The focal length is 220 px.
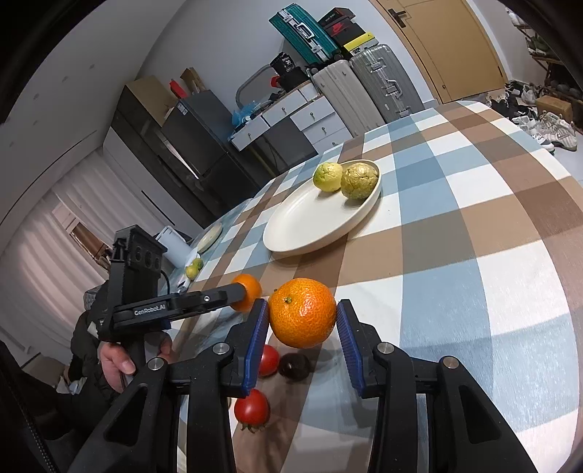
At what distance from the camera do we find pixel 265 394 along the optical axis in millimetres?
170

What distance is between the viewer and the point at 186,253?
1.16 meters

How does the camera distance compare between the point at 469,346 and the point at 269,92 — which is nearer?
the point at 469,346

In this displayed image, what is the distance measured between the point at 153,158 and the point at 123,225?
3.951ft

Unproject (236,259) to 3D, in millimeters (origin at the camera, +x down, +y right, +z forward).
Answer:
(15, -127, 422)

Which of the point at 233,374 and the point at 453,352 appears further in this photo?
the point at 453,352

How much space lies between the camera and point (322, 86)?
1.39 m

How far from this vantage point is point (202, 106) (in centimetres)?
182.9

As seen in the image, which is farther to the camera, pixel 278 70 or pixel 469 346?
pixel 278 70

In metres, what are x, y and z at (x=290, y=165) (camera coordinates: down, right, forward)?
(-1.006, -0.134, 2.469)

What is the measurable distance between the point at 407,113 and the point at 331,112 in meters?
0.62

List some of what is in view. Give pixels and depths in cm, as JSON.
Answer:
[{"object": "cream plate", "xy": [302, 226], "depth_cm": 34.3}, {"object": "dark round fruit", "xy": [295, 366], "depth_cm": 15.6}]

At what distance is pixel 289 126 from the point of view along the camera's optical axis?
2.12m

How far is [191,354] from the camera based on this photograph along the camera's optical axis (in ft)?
0.94

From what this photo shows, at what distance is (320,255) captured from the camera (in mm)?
270

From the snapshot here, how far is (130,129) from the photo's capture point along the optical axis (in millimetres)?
2022

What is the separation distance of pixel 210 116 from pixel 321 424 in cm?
254.8

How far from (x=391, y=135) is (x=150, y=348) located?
553mm
